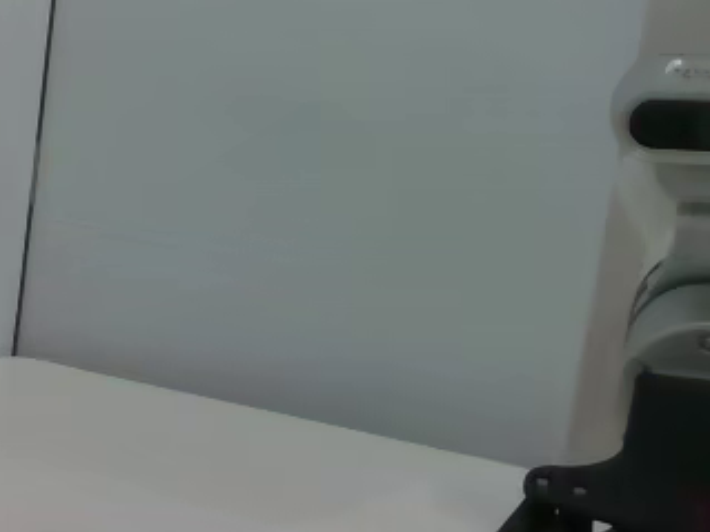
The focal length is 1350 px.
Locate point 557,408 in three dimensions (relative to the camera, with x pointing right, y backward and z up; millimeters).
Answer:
(130, -889, -92)

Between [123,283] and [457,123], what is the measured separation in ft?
0.821

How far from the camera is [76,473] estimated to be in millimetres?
749

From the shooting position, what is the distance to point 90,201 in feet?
2.971

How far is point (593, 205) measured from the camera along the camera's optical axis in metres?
0.862

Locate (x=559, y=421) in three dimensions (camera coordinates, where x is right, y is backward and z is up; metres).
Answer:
(0.132, -0.890, -0.100)

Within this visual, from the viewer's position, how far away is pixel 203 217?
0.895 metres

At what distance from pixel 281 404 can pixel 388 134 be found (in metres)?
0.195

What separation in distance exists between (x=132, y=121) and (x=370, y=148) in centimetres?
16.0

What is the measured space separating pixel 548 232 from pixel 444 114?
0.329ft

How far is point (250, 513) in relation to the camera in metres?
0.731

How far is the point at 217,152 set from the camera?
88.5 centimetres

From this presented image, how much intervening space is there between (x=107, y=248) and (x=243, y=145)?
11.9cm

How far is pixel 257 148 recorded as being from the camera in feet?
2.891

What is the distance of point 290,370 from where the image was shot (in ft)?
2.973

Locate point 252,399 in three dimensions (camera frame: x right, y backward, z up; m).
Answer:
(-0.069, -0.914, -0.090)

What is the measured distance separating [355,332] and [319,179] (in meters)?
0.104

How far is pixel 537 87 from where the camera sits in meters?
0.851
